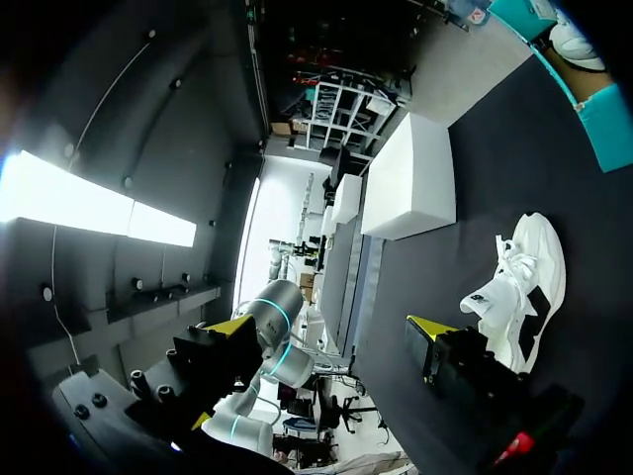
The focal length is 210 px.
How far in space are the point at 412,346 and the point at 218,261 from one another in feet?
16.77

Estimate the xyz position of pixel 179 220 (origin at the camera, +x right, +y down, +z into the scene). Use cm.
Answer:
(-160.2, -24.6, 175.8)

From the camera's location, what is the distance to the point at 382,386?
621mm

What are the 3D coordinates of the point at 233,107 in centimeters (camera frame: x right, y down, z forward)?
(-195.7, -273.1, 317.7)

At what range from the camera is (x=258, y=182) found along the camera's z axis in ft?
15.36

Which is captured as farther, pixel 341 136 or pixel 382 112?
pixel 341 136

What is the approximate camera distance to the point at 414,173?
1.437ft

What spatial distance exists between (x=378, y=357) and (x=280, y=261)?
3.780ft

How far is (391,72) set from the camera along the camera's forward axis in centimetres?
237.9

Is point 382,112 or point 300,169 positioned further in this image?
point 300,169

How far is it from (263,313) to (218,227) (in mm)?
4858

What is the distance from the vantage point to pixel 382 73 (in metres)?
2.37

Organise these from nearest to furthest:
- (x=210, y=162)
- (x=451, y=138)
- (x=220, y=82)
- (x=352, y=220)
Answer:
(x=451, y=138) < (x=352, y=220) < (x=220, y=82) < (x=210, y=162)

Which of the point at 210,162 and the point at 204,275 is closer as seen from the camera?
the point at 210,162

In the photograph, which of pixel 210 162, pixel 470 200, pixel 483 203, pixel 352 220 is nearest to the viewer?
pixel 483 203

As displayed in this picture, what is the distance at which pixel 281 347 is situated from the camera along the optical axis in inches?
16.09

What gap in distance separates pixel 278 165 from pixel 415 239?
477.3 centimetres

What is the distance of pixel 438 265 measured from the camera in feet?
1.64

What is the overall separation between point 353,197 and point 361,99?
2468 mm

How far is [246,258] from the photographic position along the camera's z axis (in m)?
4.54

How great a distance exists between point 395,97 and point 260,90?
2.60 meters

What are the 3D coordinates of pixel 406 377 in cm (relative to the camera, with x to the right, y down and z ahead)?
(22.6, 40.7, 50.7)

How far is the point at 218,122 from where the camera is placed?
127.90 inches
